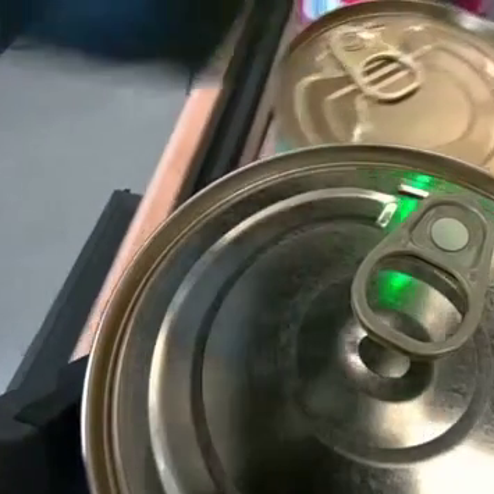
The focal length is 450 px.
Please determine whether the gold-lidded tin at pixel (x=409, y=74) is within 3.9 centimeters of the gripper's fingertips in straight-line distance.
No.

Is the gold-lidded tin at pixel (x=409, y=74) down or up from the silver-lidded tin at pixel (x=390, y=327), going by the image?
up

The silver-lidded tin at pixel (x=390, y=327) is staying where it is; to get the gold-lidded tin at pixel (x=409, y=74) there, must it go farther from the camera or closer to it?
closer

